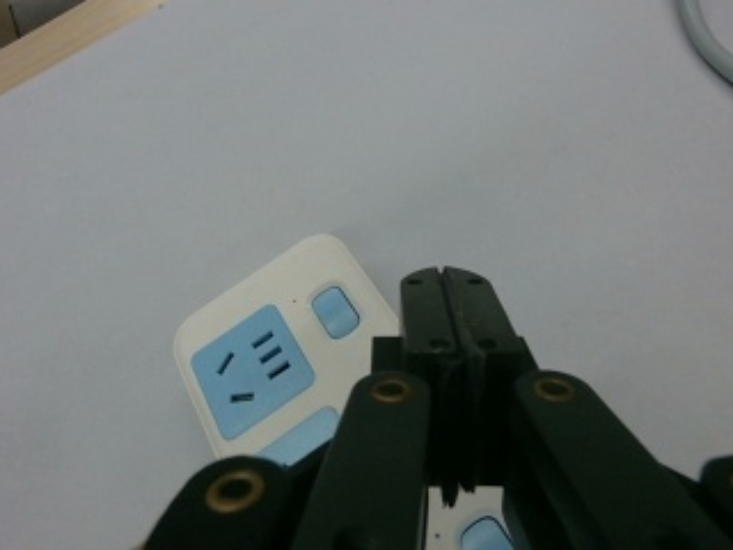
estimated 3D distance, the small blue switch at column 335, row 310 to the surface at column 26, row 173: 22.1 cm
